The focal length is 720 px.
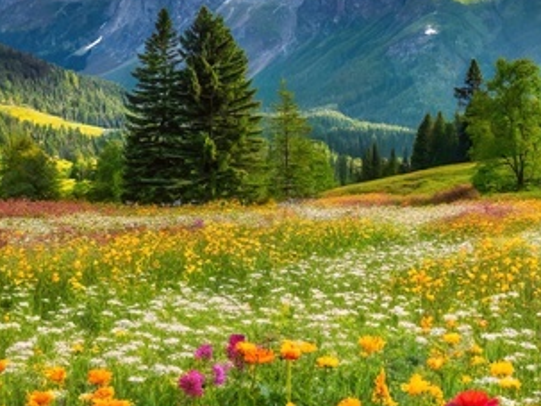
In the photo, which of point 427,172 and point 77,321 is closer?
point 77,321

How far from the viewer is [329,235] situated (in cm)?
1860

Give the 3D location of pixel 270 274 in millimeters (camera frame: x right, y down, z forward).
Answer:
(92, 1215, 12803)

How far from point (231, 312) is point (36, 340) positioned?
2.17 m

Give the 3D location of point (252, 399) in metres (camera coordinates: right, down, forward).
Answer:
(-0.07, 1.26, 4.89)

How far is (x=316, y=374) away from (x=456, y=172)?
210 feet

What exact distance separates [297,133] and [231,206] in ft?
104

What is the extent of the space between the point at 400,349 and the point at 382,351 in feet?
0.53

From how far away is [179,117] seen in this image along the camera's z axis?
1663 inches

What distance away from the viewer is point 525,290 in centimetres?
1027

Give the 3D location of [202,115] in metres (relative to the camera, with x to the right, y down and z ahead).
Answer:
(-3.57, -5.05, 41.69)

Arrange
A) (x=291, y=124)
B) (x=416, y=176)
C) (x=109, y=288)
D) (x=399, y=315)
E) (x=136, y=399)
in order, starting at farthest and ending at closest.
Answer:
(x=416, y=176) → (x=291, y=124) → (x=109, y=288) → (x=399, y=315) → (x=136, y=399)

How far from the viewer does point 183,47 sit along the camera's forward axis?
42.4 metres

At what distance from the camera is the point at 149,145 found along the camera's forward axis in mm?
42702

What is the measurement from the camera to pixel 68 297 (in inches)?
448

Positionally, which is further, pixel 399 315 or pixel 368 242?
pixel 368 242

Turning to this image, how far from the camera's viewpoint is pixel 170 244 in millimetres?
15776

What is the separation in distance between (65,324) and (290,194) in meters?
59.7

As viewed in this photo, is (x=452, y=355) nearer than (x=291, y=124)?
Yes

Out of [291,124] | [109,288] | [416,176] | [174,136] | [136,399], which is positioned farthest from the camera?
[416,176]

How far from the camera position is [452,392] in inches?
202

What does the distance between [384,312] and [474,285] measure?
2.47 meters

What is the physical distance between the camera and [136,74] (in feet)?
131
